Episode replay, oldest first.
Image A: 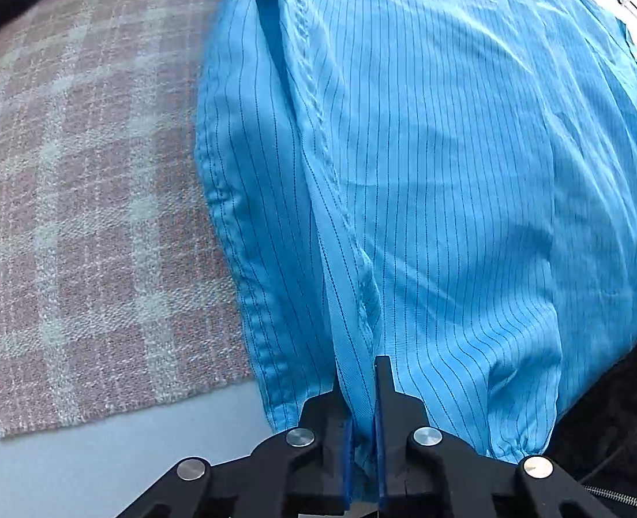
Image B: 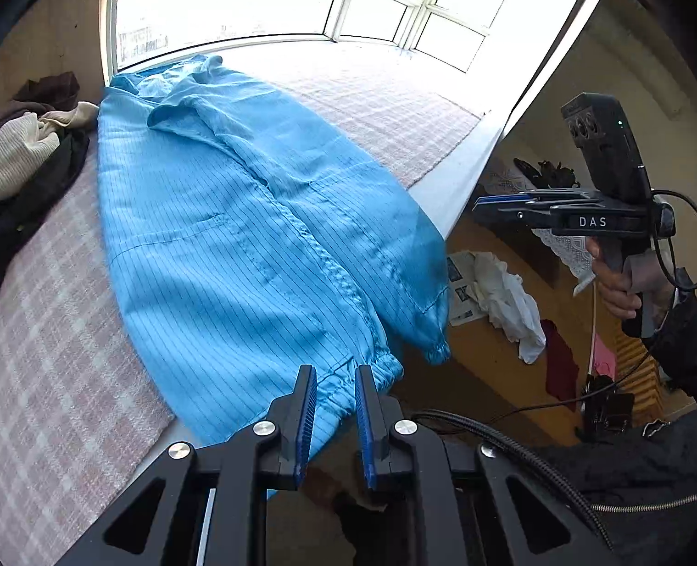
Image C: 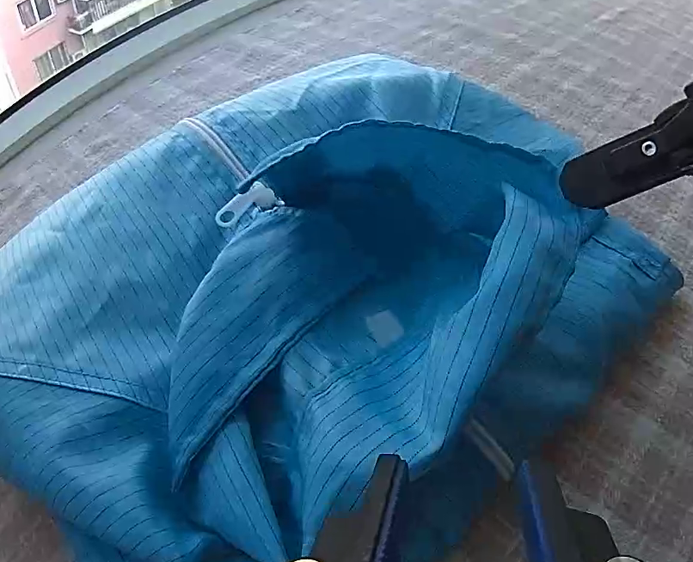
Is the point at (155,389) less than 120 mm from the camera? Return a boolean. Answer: False
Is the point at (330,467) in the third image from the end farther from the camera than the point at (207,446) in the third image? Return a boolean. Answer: False
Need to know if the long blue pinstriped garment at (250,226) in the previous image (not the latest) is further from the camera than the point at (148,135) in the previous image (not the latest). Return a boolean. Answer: False
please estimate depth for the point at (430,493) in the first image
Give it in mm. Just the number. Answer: 54
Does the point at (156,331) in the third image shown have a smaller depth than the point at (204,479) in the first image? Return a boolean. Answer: False
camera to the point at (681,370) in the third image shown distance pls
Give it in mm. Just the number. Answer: 172
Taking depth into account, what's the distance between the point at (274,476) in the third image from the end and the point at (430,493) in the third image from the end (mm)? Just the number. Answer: 30
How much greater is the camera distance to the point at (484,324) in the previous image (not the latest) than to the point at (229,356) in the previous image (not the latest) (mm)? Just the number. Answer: 602
